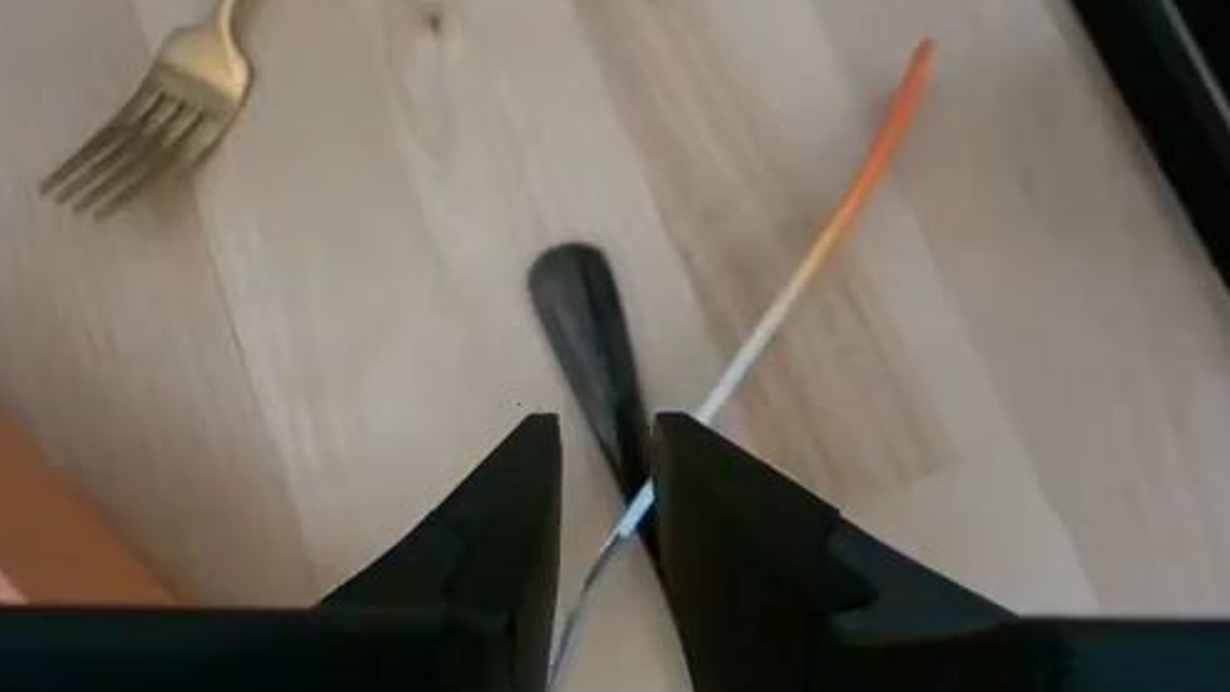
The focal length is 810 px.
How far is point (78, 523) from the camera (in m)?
0.159
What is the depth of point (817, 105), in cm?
16.7
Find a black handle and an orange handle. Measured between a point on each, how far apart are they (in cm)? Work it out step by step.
Black handle: pixel (581, 334), depth ≈ 16.4 cm
Orange handle: pixel (817, 245), depth ≈ 16.3 cm
Offset across the image ≈ 5.1 cm
Depth offset = 16.4 - 16.3 = 0.1 cm
Total distance = √(offset across the image² + depth offset²) = √(5.1² + 0.1²) = 5.1 cm
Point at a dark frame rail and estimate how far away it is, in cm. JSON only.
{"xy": [1134, 33], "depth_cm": 15.8}
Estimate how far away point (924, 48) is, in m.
0.165
